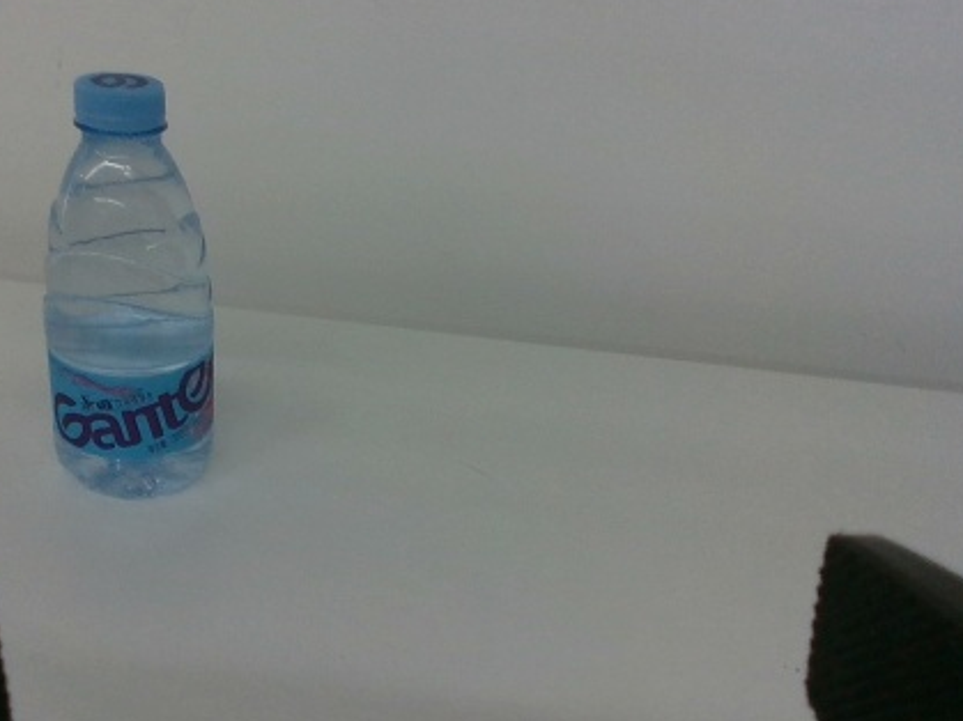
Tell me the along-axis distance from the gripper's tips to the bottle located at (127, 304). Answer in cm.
27.0 cm.

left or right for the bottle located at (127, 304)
Left.

